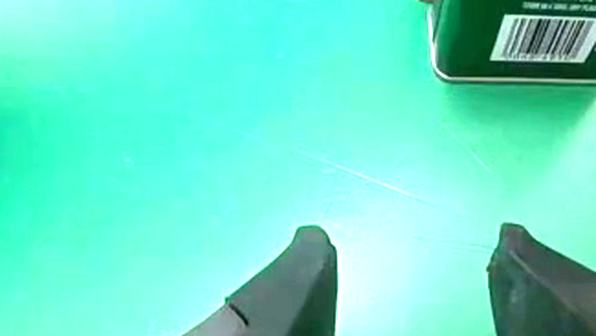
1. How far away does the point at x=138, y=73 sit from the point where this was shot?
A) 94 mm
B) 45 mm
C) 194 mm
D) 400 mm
C
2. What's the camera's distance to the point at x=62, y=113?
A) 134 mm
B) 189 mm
B
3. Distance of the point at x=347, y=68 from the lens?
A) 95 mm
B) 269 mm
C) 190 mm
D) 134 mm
C
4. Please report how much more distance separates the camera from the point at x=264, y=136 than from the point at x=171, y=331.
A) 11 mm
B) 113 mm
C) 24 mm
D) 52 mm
C
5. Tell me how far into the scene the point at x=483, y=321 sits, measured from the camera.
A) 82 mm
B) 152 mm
B
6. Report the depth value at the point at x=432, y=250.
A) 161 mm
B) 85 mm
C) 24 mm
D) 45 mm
A
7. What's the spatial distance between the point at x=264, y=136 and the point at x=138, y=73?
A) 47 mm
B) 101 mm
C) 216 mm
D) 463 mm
A
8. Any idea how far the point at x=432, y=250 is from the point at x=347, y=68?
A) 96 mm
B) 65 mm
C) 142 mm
B
